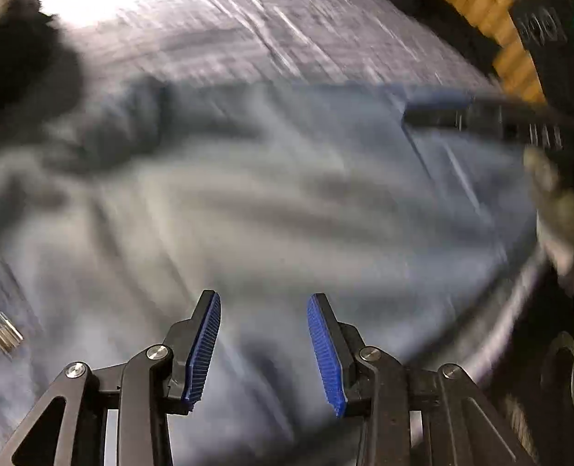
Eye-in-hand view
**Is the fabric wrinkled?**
Yes, it's rumpled.

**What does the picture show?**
A black gripper with blue-tipped fingers is held over a rumpled blue-grey piece of fabric on a dark, wood-like surface, with another dark robotic part at the upper right.

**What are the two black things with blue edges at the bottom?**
Gripper fingers

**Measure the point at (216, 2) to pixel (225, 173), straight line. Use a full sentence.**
The 3D distance between the point at (216, 2) and pixel (225, 173) comes to 33.0cm.

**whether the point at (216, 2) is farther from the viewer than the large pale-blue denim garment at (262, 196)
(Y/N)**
Y

